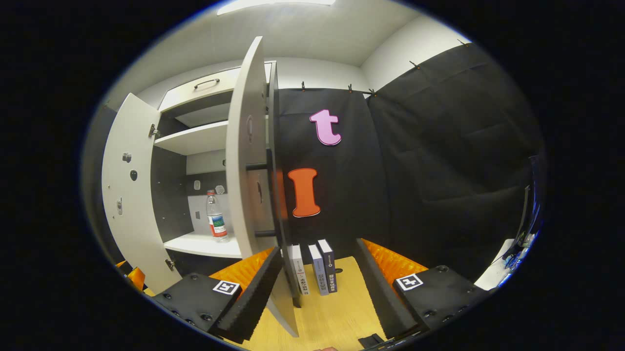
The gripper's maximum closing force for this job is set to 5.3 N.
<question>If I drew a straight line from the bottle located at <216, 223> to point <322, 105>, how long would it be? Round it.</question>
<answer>approximately 106 centimeters</answer>
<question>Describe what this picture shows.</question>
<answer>A fisheye view from a gripper shows an open white cabinet with a bottle on a shelf, books standing on a wooden surface, and black cloth with a pink letter and an orange letter on it.</answer>
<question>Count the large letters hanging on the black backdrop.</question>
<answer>Two letters.</answer>
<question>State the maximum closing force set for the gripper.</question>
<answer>The maximum closing force is set to 5.3 N.</answer>
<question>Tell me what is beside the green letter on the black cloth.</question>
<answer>There is no green letter on the black cloth; the letters there are pink and orange.</answer>
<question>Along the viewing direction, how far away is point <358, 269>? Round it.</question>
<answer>approximately 76 centimeters</answer>
